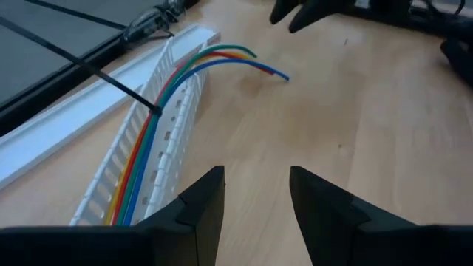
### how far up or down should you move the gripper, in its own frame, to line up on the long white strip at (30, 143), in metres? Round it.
down by 0.04m

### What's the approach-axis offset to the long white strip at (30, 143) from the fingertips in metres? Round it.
0.13m

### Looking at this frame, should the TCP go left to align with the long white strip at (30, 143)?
yes

